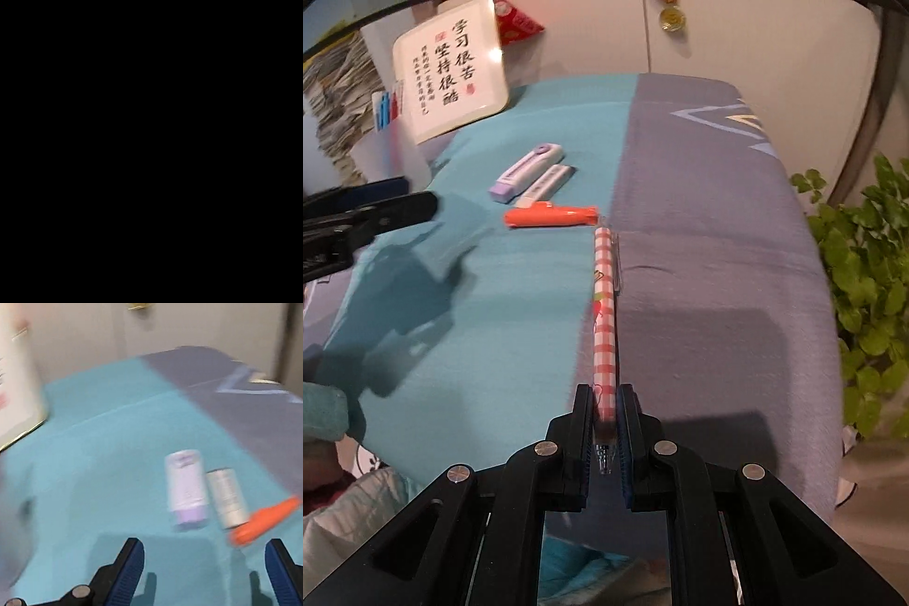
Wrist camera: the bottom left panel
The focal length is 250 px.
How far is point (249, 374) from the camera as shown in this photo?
37.1 centimetres

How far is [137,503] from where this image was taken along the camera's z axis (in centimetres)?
20.5

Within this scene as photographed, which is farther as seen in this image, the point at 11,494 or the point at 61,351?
the point at 61,351

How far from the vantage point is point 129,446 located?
26.4cm

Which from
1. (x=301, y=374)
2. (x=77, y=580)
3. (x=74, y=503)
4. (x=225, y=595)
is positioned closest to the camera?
(x=225, y=595)

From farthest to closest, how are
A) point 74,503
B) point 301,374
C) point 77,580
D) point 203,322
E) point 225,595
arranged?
1. point 301,374
2. point 203,322
3. point 74,503
4. point 77,580
5. point 225,595

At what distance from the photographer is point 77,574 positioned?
0.533 feet

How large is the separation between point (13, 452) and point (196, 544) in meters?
0.257

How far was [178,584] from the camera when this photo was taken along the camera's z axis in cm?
14.7

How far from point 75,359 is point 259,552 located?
61.1 cm

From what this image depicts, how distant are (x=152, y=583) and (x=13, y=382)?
0.302 metres

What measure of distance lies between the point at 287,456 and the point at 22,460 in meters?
0.301

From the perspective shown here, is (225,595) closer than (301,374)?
Yes

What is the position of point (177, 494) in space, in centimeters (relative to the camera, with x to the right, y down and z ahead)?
(2.0, 3.1, 19.0)

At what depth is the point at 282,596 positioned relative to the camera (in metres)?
0.074

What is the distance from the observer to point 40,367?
57.0 centimetres

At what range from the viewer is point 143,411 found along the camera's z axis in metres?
0.310

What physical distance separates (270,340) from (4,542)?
88.5cm

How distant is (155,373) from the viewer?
0.401 m

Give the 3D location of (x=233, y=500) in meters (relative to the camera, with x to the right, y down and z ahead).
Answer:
(0.065, 0.036, 0.186)

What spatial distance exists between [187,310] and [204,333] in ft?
0.299

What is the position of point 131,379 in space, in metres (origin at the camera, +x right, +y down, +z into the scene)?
(-0.035, -0.122, 0.392)
